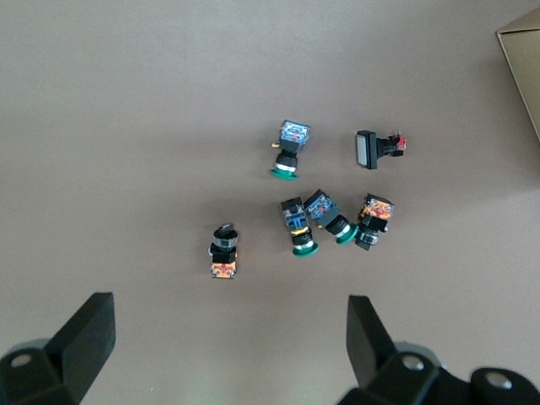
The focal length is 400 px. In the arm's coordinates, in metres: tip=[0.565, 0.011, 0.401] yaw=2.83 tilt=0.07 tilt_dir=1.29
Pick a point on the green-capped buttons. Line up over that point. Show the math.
Green-capped buttons: pixel (315, 221)
Spot straight below the gripper: (250, 149)
Error right in the picture ≈ 0.093 m
Error up in the picture ≈ -0.102 m
Picture right, in the arm's axes = (cos(yaw), sin(yaw)) = (cos(2.83), sin(2.83)) = (-0.952, 0.307)
Picture up, in the arm's axes = (-sin(yaw), cos(yaw)) = (-0.307, -0.952)
Move = error right × picture right + error up × picture up = 0.093 × (-0.952, 0.307) + (-0.102) × (-0.307, -0.952) = (-0.057, 0.126) m
Target = tip + move = (0.565, 0.011) + (-0.057, 0.126) = (0.508, 0.137) m
Length of the move = √((-0.057)² + 0.126²) = 0.138 m
Lined up already (within 0.02 m)? 0.138 ≥ 0.02, so no
